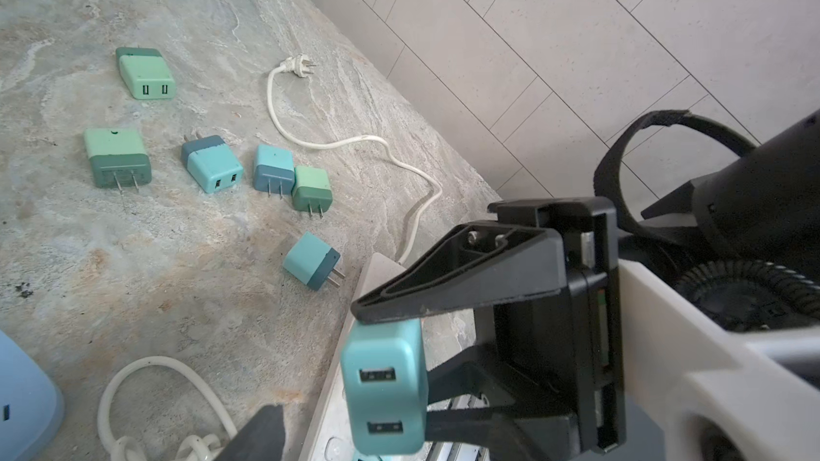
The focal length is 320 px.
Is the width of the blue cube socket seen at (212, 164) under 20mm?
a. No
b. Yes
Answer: a. No
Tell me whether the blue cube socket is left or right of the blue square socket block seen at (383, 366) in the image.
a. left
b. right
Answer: a. left
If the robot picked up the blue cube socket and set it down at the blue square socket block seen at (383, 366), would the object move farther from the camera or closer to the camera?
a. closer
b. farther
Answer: a. closer
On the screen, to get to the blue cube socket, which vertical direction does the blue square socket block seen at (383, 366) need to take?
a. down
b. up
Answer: b. up
